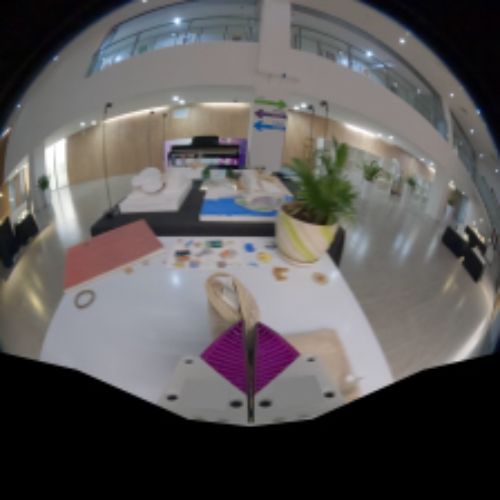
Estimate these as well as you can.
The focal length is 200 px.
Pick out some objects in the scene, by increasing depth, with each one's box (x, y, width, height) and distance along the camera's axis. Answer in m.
potted green plant: [277, 141, 80, 125]; 0.460 m
red book: [65, 221, 100, 71]; 0.509 m
colorful sticker: [312, 272, 16, 14]; 0.522 m
colorful sticker: [272, 268, 16, 13]; 0.528 m
colorful sticker: [257, 252, 15, 11]; 0.581 m
black chair: [328, 225, 18, 43]; 0.859 m
potted green plant: [402, 176, 15, 27]; 4.289 m

